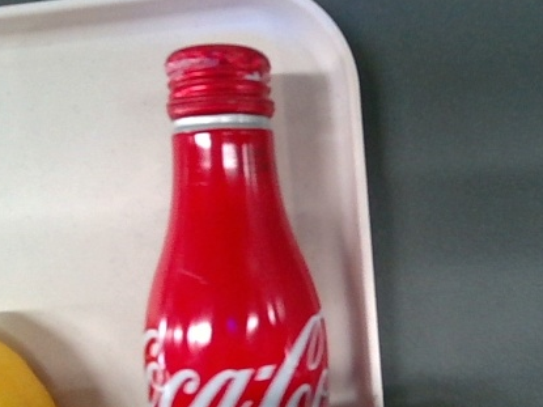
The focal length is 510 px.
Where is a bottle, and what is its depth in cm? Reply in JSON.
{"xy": [237, 353], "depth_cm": 12.1}
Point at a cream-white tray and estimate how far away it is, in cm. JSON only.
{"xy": [25, 124], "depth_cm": 16.9}
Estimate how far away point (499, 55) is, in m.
0.160
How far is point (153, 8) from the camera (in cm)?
15.9
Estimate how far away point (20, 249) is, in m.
0.175
